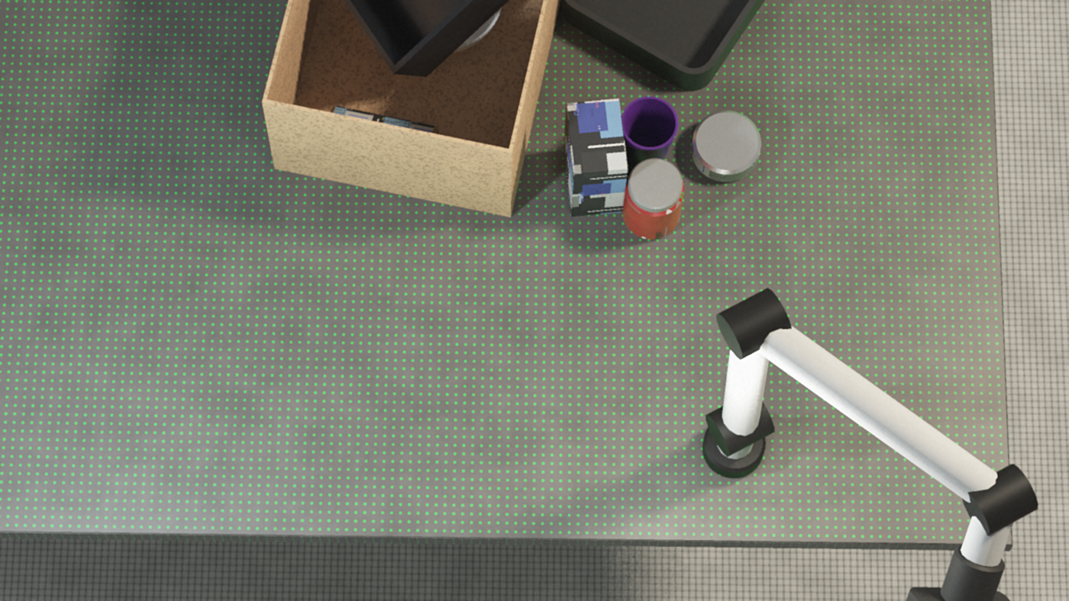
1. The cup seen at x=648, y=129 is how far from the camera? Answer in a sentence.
It's roughly 3.82 metres from the lens.
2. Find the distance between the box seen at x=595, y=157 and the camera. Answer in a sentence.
It's about 3.67 metres away.
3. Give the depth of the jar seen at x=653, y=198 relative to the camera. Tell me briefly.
Looks like 3.70 metres.
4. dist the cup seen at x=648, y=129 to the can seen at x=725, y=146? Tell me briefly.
Just about 0.10 metres.
